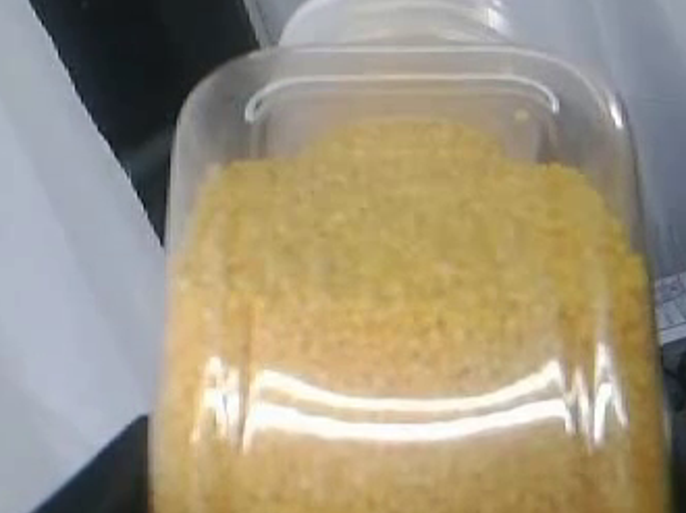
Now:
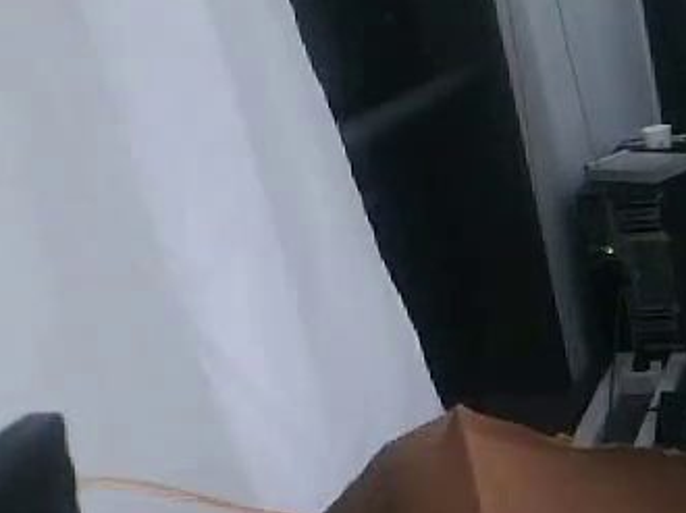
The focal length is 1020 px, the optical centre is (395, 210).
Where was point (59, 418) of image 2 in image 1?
moved
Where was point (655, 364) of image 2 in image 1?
hidden
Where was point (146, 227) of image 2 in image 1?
out of view
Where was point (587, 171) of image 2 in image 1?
hidden
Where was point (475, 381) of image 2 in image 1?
hidden
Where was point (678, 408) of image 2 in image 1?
hidden
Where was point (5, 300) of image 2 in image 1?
out of view
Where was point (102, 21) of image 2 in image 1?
out of view
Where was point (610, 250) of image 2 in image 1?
hidden
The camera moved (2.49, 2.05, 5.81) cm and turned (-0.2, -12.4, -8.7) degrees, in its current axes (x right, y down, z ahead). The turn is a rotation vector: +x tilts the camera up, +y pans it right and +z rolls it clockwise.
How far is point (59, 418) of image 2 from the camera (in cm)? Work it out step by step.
Match in image 1: it moved, so can't triangulate
Depth by eye ≈ 11.3 cm
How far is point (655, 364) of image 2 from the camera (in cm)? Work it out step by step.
Match in image 1: hidden, so can't triangulate
Depth by eye ≈ 257.0 cm
